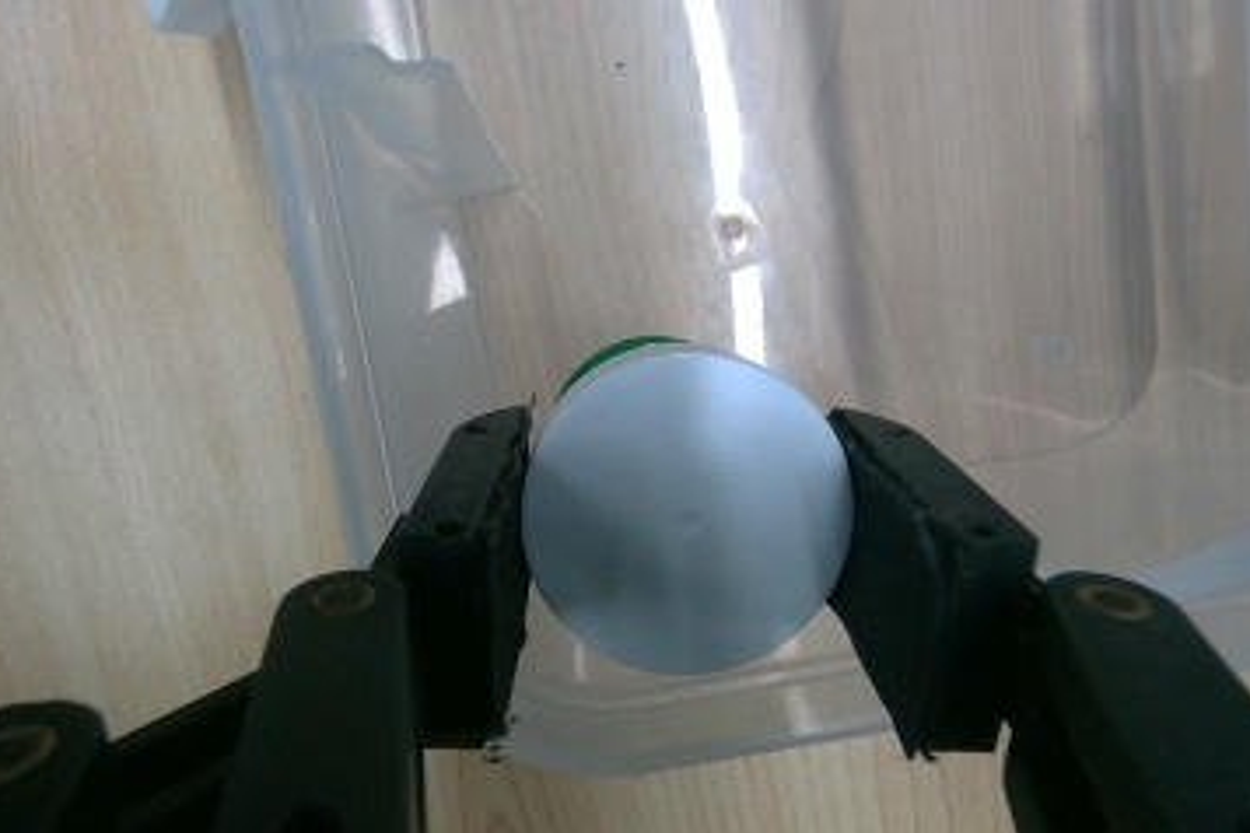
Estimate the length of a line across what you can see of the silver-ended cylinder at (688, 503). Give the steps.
Actual size: about 3.9 cm
Edge pixels: (688, 344), (688, 673)
Size in pixels = 673 - 344 = 329 px
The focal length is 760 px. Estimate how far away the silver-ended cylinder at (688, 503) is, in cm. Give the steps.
Distance from the camera = focal length * actual size / size in pixels = 760 * 3.9 / 329 = 9.0 cm
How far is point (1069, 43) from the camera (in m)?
0.19
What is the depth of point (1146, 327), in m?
0.20
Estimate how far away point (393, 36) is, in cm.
18.6
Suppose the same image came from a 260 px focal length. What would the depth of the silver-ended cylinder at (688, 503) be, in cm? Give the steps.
Distance from the camera = focal length * actual size / size in pixels = 260 * 3.9 / 329 = 3.1 cm
